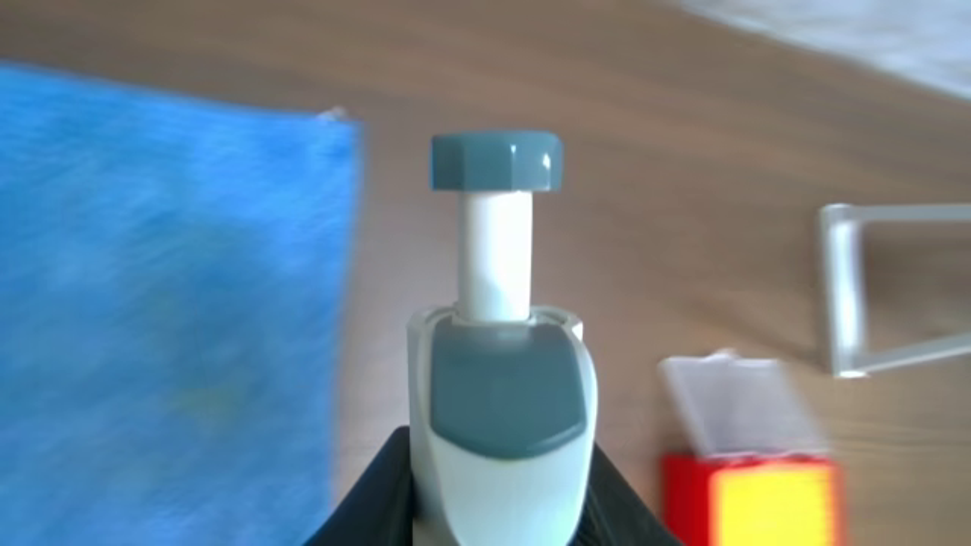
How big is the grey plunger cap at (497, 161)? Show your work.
True size: about 1.9 cm
Endpoints: (431, 161), (562, 161)
Apparent size = 562 - 431 = 131 px
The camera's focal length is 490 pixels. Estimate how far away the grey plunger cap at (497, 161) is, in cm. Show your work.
Distance from the camera = focal length * true size / apparent size = 490 * 1.9 / 131 = 7.1 cm
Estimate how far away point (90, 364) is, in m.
0.287
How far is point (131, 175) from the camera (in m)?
0.308
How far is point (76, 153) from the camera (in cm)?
30.0
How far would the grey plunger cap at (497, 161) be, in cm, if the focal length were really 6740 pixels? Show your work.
Distance from the camera = focal length * true size / apparent size = 6740 * 1.9 / 131 = 97.8 cm
